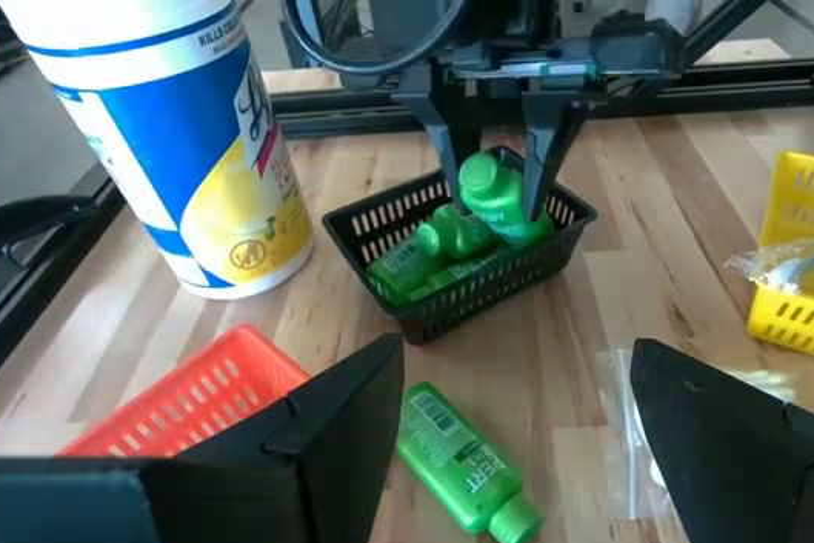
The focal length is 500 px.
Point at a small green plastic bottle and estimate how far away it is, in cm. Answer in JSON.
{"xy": [453, 236], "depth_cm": 32.5}
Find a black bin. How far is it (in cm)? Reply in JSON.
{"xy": [368, 225], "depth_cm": 35.9}
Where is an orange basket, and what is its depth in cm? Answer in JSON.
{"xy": [242, 374], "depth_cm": 27.7}
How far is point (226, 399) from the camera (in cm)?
27.5
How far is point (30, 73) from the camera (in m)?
2.977
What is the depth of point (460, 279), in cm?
29.8
